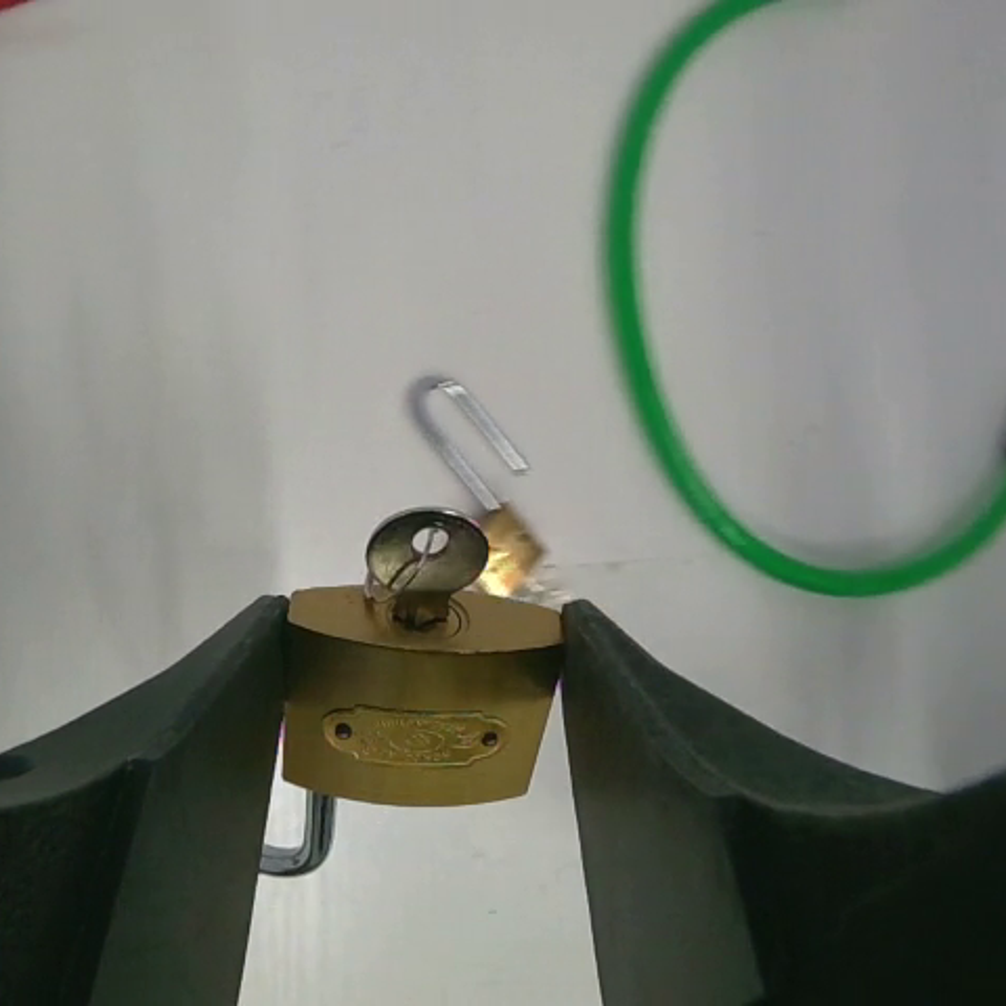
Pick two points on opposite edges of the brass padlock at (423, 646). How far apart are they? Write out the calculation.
True size: about 5.4 cm
Edges: (419, 806), (428, 510)
Size in the image = sqrt((428 - 419)^2 + (806 - 510)^2) = 296 px
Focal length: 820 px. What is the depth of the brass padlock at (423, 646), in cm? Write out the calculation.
Depth = focal length * true size / size in the image = 820 * 5.4 / 296 = 15.0 cm
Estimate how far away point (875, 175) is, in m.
0.41
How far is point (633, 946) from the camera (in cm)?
9.5
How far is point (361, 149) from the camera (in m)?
0.30
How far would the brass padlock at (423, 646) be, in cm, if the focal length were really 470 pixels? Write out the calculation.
Depth = focal length * true size / size in the image = 470 * 5.4 / 296 = 8.6 cm
